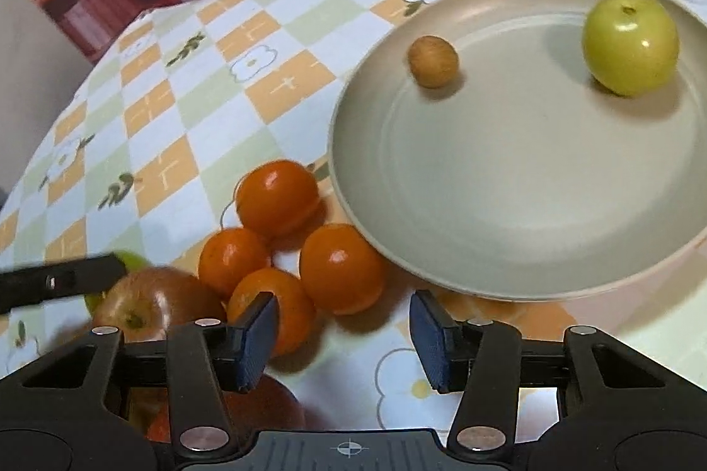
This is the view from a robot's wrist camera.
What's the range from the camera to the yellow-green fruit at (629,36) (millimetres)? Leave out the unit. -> 165
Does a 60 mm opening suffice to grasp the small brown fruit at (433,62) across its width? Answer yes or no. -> Yes
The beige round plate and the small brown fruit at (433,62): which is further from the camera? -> small brown fruit
